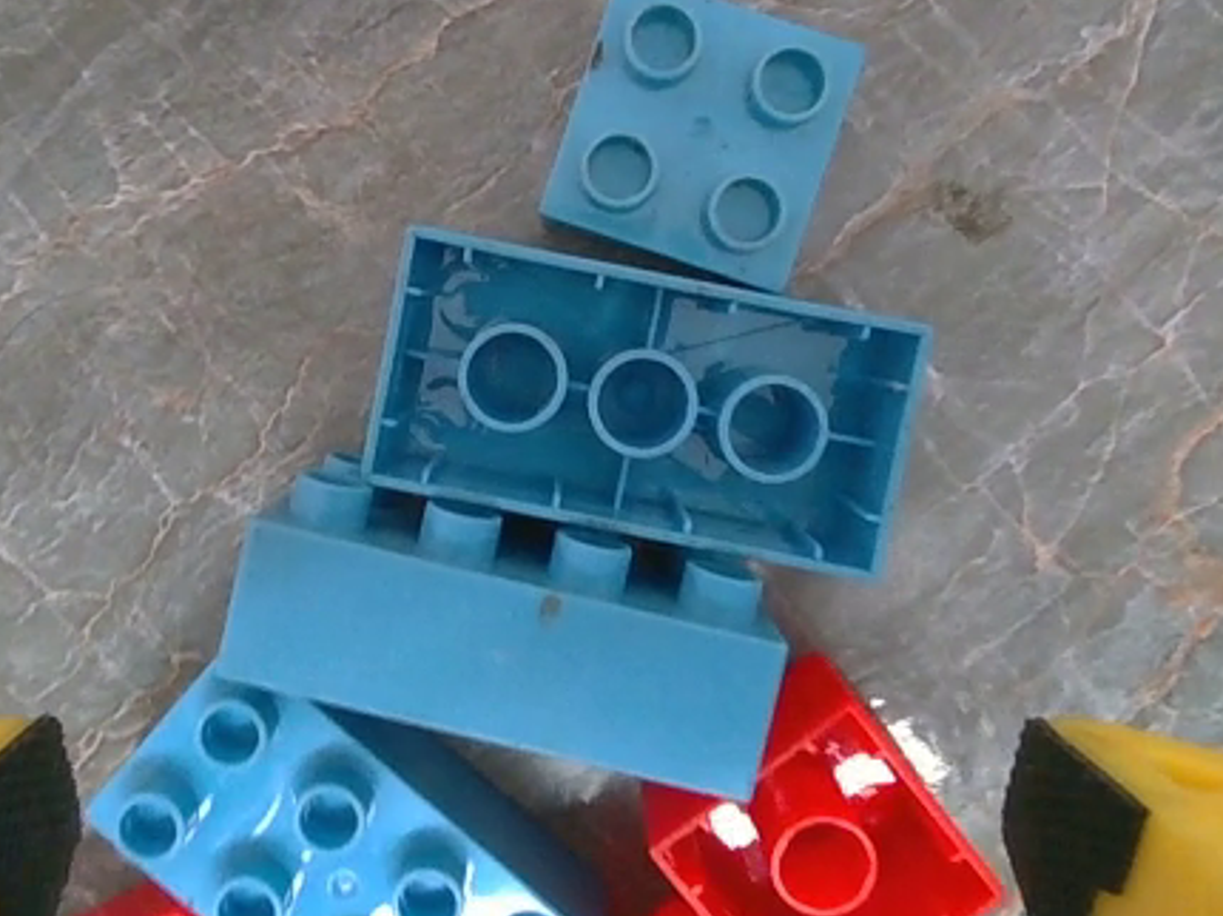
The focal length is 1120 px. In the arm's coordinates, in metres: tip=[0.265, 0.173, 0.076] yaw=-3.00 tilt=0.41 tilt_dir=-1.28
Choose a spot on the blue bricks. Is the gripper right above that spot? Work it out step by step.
Blue bricks: pixel (647, 391)
Spot straight below the gripper: (557, 648)
Gap right in the picture ≈ 0.010 m
Gap up in the picture ≈ 0.028 m
Picture right, in the arm's axes = (cos(yaw), sin(yaw)) = (cos(-3.00), sin(-3.00)) = (-0.990, -0.141)
Picture up, in the arm's axes = (-sin(yaw), cos(yaw)) = (0.141, -0.990)
Move = gap right × picture right + gap up × picture up = 0.010 × (-0.990, -0.141) + 0.028 × (0.141, -0.990) = (-0.006, -0.029) m
New position = tip + move = (0.265, 0.173) + (-0.006, -0.029) = (0.259, 0.144) m
Distance to move = √((-0.006)² + (-0.029)²) = 0.030 m
Lined up (within 0.02 m)? 0.030 ≥ 0.02, so no
